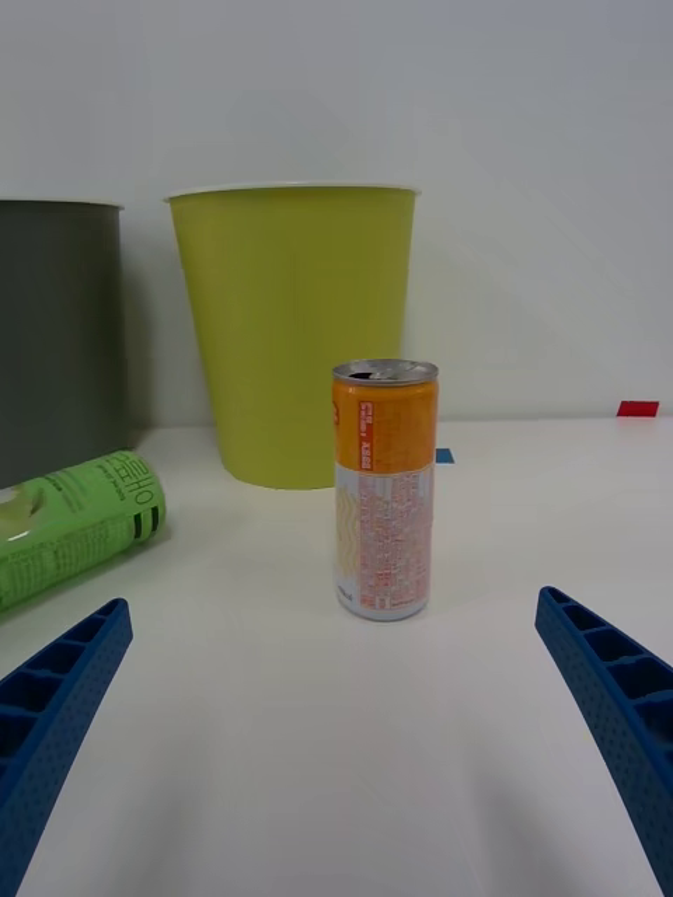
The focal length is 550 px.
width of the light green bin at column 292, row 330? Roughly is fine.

The light green bin at column 292, row 330 is roughly 170 mm across.

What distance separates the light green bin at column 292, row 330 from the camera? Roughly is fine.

Relative to the camera, the light green bin at column 292, row 330 sits at a depth of 399 mm.

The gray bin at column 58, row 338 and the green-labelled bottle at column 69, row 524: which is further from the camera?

From the camera's viewpoint, the farther of the gray bin at column 58, row 338 and the green-labelled bottle at column 69, row 524 is the gray bin.

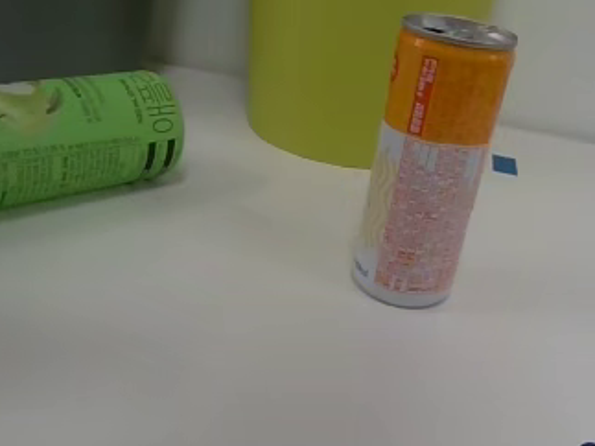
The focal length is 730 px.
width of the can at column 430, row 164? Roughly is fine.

The can at column 430, row 164 is roughly 49 mm across.

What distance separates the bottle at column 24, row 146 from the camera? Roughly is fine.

Relative to the camera, the bottle at column 24, row 146 sits at a depth of 365 mm.

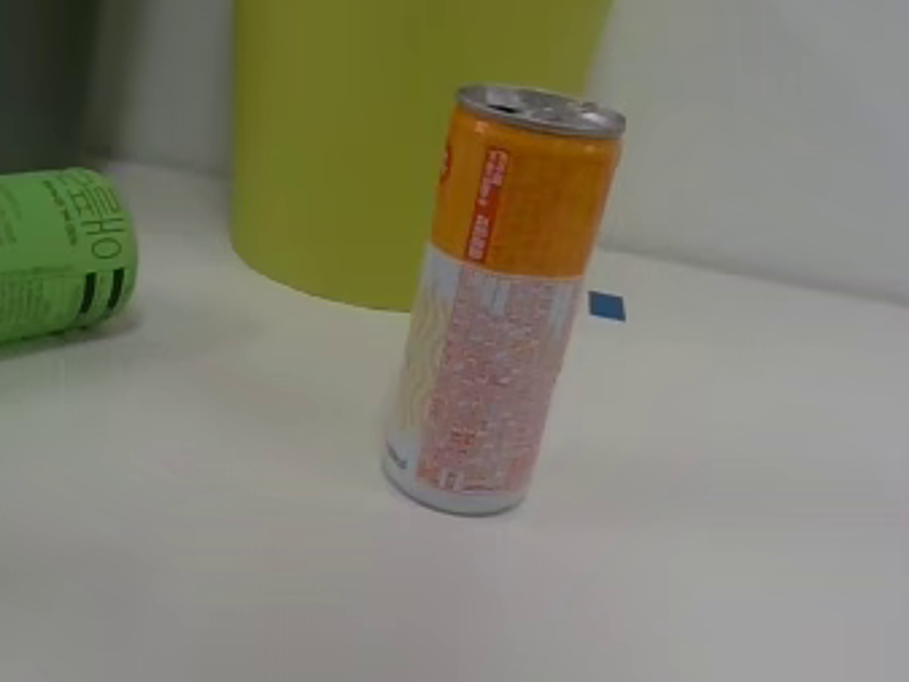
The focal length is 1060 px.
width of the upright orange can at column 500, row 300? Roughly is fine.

The upright orange can at column 500, row 300 is roughly 49 mm across.

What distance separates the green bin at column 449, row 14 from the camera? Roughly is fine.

Relative to the camera, the green bin at column 449, row 14 sits at a depth of 436 mm.

